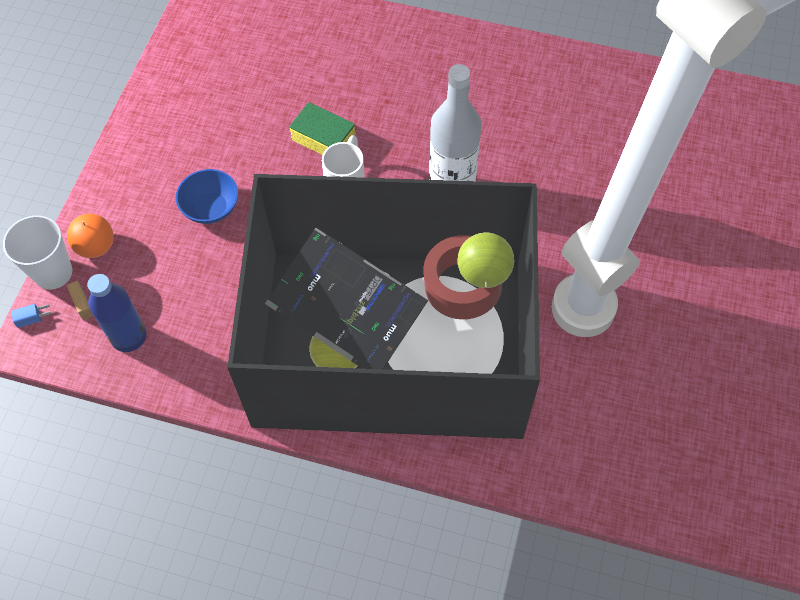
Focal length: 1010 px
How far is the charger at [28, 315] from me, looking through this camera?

about 155 centimeters

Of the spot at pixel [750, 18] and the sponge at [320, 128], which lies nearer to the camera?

the spot at pixel [750, 18]

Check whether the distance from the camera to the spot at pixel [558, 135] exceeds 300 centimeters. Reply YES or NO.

NO

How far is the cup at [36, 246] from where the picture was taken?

about 159 centimeters

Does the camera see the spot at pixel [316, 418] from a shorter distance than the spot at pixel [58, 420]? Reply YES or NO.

YES

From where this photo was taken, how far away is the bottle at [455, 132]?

about 148 centimeters

